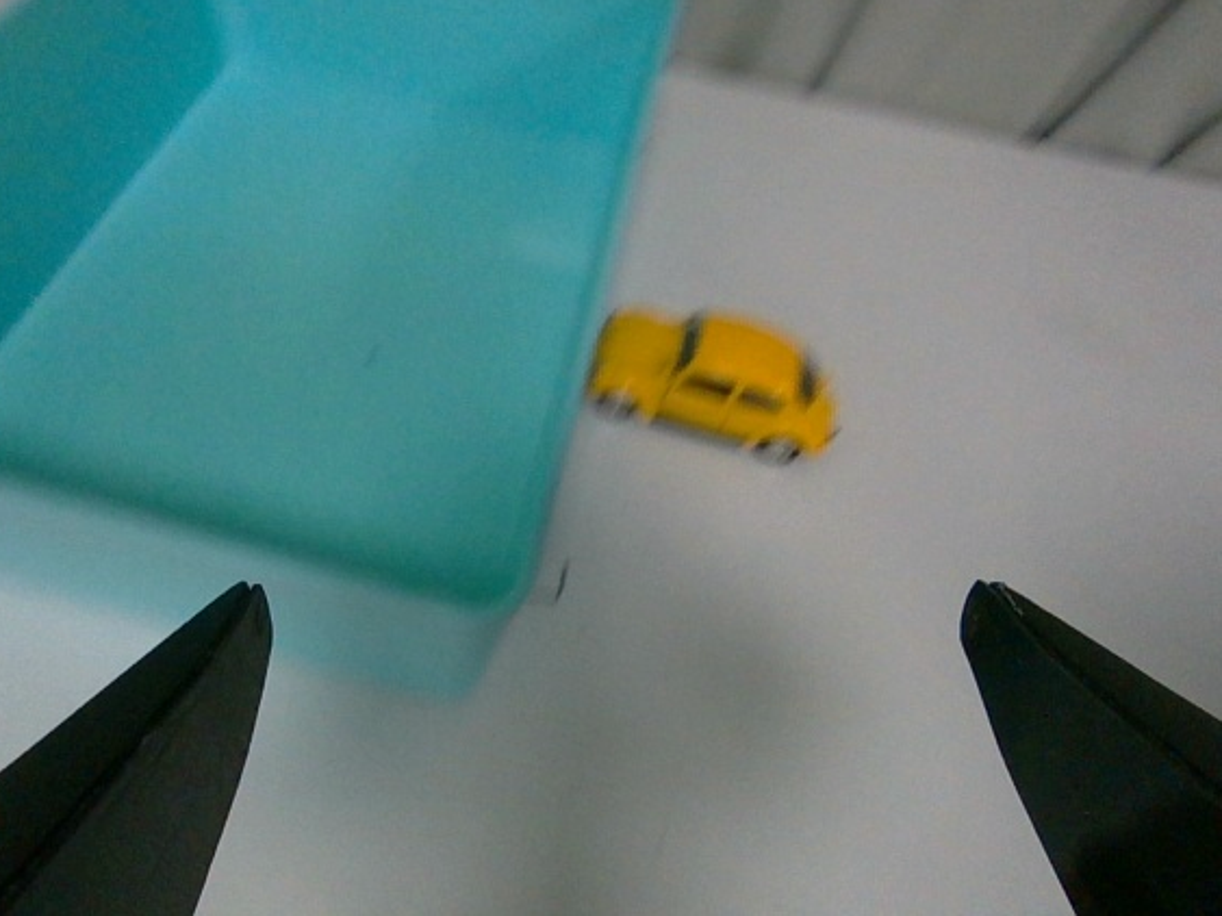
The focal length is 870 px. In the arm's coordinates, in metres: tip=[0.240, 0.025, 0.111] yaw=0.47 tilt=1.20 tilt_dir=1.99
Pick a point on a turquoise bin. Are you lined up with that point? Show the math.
Turquoise bin: at (139, 255)
Going straight down, the gripper lands at: (456, 902)
Gap right in the image ≈ -0.163 m
Gap up in the image ≈ 0.257 m
Image right, in the arm's axes = (cos(yaw), sin(yaw)) = (cos(0.47), sin(0.47)) = (0.892, 0.453)
Image up, in the arm's axes = (-sin(yaw), cos(yaw)) = (-0.453, 0.892)
Move = gap right × image right + gap up × image up = -0.163 × (0.892, 0.453) + 0.257 × (-0.453, 0.892) = (-0.262, 0.155) m
Goal = tip + move = (0.240, 0.025) + (-0.262, 0.155) = (-0.022, 0.180) m
Length of the move = √((-0.262)² + 0.155²) = 0.304 m
Lined up (within 0.02 m)? 0.304 ≥ 0.02, so no
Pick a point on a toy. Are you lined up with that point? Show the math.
Toy: at (717, 374)
Going straight down, the gripper lands at: (456, 902)
Gap right in the image ≈ 0.087 m
Gap up in the image ≈ 0.177 m
Image right, in the arm's axes = (cos(yaw), sin(yaw)) = (cos(0.47), sin(0.47)) = (0.892, 0.453)
Image up, in the arm's axes = (-sin(yaw), cos(yaw)) = (-0.453, 0.892)
Move = gap right × image right + gap up × image up = 0.087 × (0.892, 0.453) + 0.177 × (-0.453, 0.892) = (-0.003, 0.197) m
Goal = tip + move = (0.240, 0.025) + (-0.003, 0.197) = (0.237, 0.222) m
Length of the move = √((-0.003)² + 0.197²) = 0.197 m
Lined up (within 0.02 m)? 0.197 ≥ 0.02, so no
